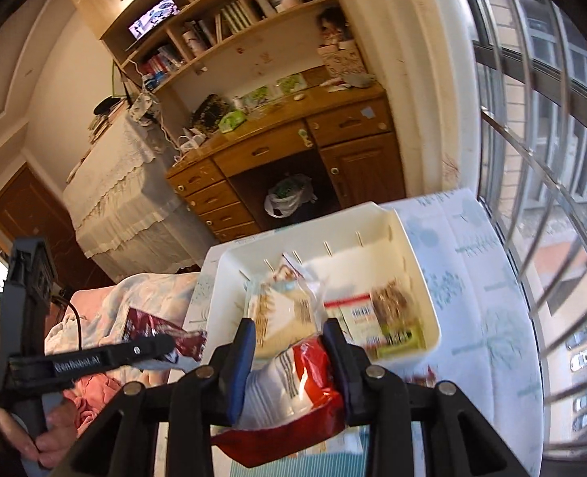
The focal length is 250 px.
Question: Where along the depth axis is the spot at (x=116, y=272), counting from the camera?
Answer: ~194.4 centimetres

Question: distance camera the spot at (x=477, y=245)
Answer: ~33.5 centimetres

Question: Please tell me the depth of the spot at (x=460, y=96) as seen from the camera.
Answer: ~28.2 centimetres

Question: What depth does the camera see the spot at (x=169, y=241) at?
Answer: ~148.6 centimetres

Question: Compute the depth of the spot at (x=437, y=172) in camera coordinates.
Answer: ~44.8 centimetres

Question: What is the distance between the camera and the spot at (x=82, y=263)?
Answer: ~234.3 centimetres

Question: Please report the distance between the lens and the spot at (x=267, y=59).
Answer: ~116.1 centimetres

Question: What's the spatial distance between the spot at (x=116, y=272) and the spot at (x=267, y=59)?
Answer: ~221.9 centimetres

